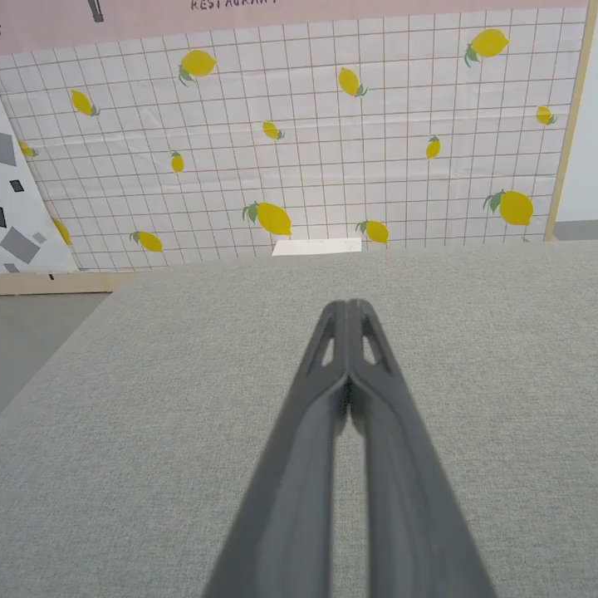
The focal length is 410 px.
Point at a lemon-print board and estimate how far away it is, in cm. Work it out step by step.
Pixel: (223, 139)
Opposite edges: (24, 150), (569, 110)
Size in the image = √((569 − 24)² + (150 − 110)²) = 546 px
Real size ≈ 125.4 cm
Distance = focal length × real size ÷ size in the image = 410 × 125.4 ÷ 546 = 94.2 cm
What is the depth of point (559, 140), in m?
0.88
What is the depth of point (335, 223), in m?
1.02
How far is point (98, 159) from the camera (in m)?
0.96
